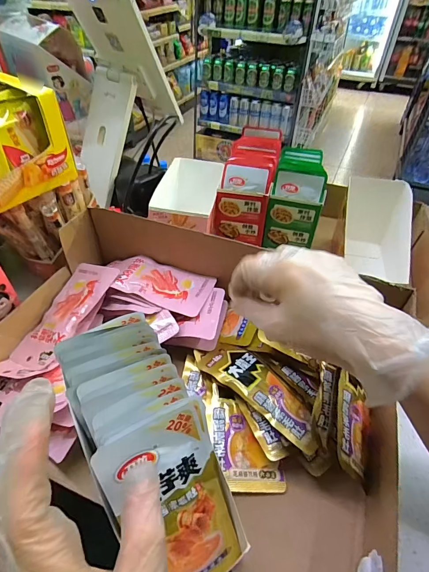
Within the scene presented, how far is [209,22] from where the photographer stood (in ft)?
5.727

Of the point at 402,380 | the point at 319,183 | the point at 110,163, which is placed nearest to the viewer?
the point at 402,380

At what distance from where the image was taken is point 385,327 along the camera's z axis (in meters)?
0.212

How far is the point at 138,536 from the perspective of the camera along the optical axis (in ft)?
0.554

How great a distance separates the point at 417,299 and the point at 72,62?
2.063ft

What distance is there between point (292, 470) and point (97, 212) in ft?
1.233

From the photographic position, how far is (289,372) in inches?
14.52

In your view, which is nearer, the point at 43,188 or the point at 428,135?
the point at 43,188

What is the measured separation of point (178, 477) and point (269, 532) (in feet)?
0.419

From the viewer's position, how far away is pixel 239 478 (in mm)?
308

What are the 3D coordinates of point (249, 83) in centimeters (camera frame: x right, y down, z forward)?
(19.5, -112.5, 184.7)

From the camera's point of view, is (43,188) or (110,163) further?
(110,163)

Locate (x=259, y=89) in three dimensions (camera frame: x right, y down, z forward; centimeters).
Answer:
(25.1, -109.0, 184.3)

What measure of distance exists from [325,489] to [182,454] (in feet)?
0.566

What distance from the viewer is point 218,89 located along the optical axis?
1.936 meters

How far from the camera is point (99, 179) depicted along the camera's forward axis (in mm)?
546

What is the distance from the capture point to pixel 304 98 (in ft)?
5.664

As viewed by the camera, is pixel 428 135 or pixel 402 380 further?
pixel 428 135

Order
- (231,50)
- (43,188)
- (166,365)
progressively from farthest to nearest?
(231,50)
(43,188)
(166,365)

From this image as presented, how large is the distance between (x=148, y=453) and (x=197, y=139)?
2.141 meters

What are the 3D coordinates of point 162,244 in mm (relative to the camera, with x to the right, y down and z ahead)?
(-68, -54, 433)

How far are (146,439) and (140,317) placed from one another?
93mm

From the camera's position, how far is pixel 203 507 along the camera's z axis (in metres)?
0.237
